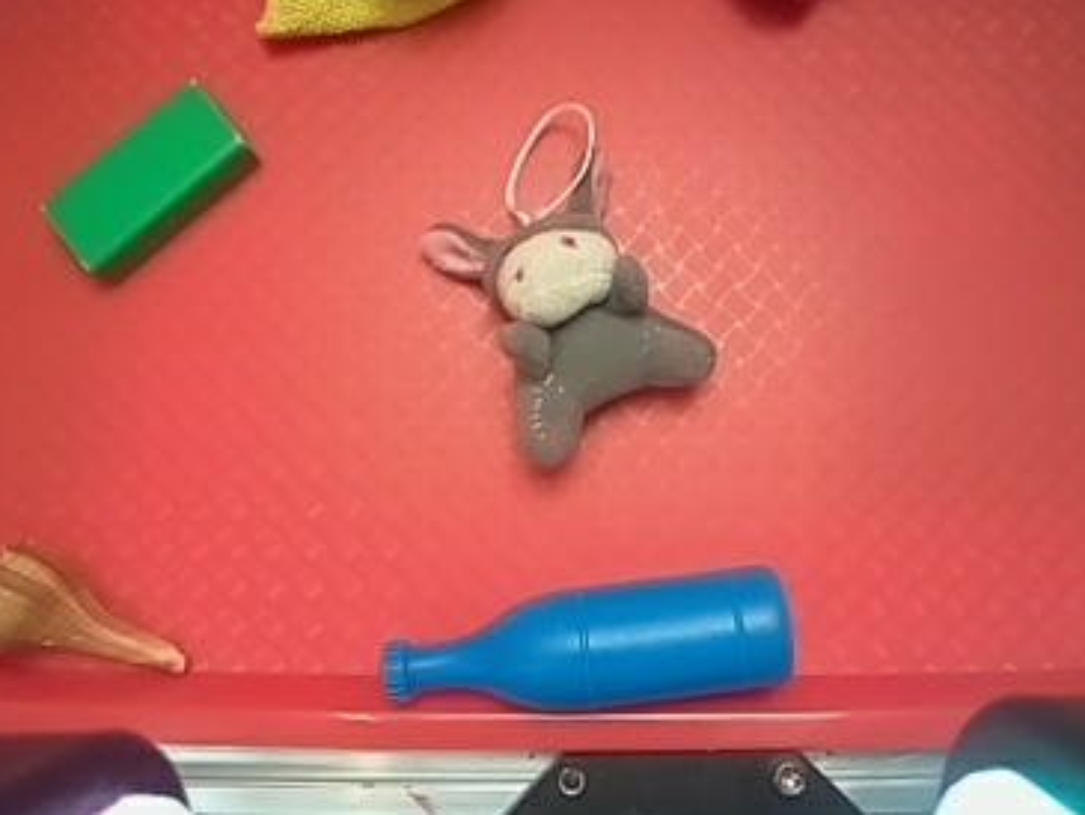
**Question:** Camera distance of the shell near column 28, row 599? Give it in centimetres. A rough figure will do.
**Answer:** around 27 cm

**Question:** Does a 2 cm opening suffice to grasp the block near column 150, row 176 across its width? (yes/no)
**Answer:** no

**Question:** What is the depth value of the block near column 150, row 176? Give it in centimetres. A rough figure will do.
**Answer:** around 30 cm

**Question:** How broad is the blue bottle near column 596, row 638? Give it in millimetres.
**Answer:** around 32 mm

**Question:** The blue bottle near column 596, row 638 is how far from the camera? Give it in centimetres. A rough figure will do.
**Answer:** around 27 cm

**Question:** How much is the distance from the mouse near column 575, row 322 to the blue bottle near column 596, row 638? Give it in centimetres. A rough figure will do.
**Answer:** around 9 cm

